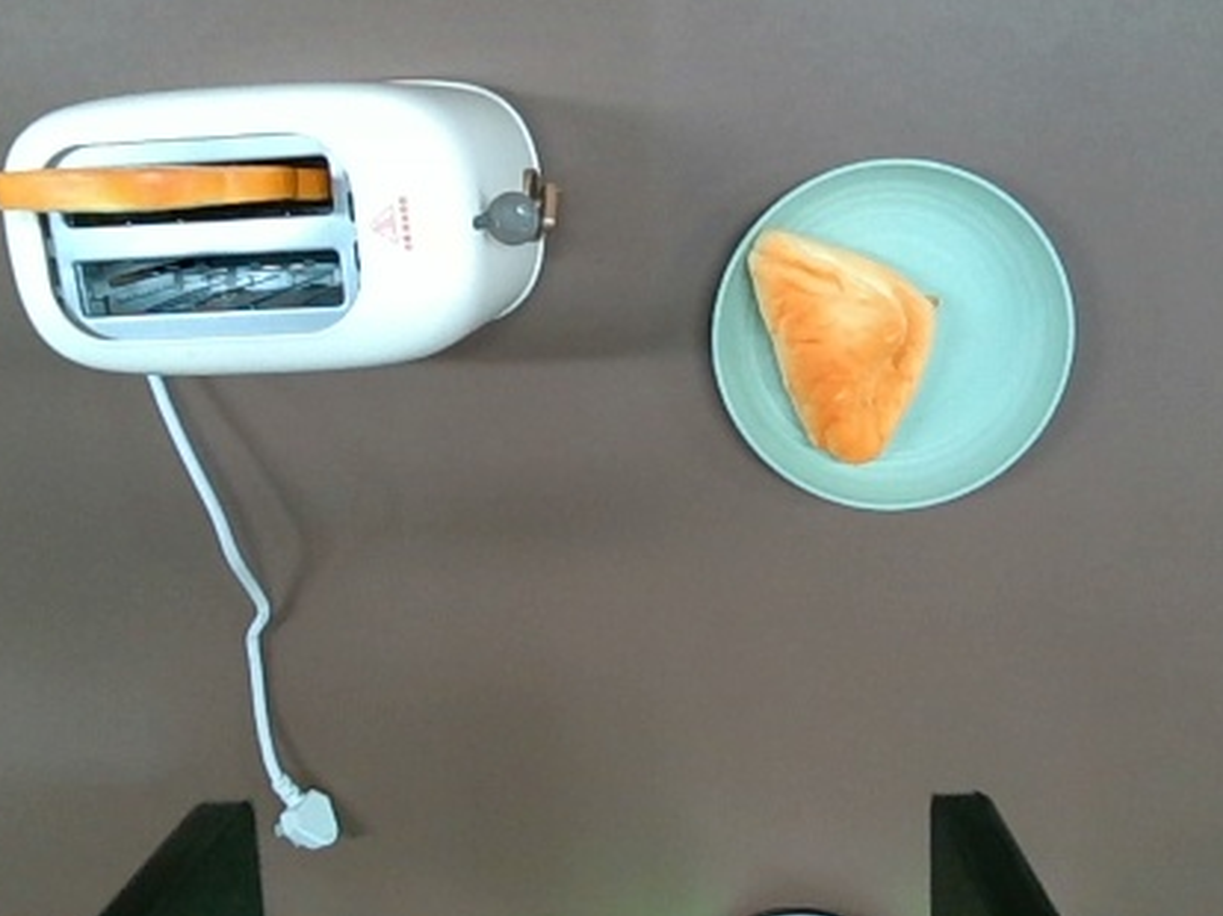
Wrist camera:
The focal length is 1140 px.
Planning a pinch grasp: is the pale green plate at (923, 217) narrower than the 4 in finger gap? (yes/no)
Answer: No
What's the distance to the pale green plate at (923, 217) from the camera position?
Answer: Looks like 63.3 cm.
